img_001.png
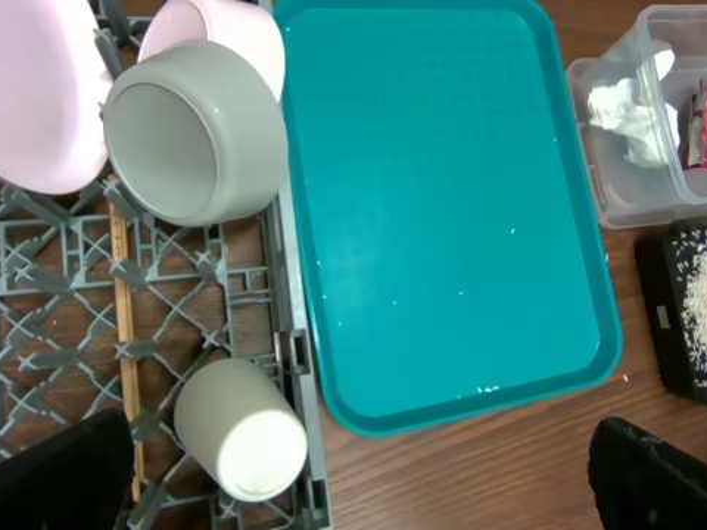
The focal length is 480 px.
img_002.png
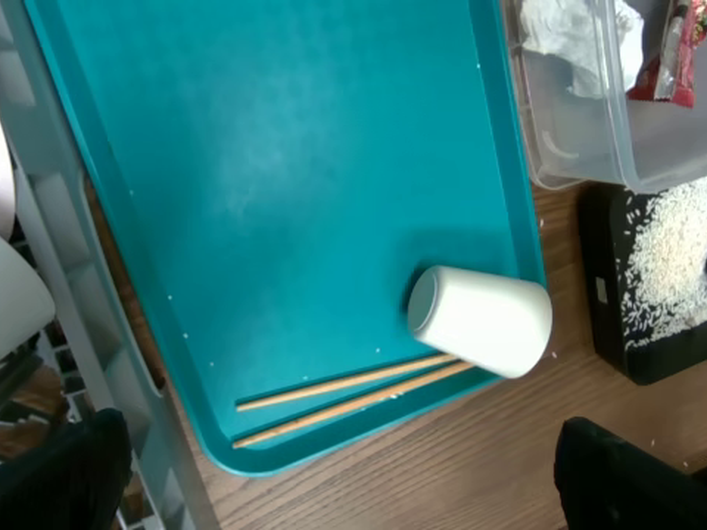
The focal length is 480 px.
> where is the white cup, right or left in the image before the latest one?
left
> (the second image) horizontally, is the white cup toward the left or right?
right
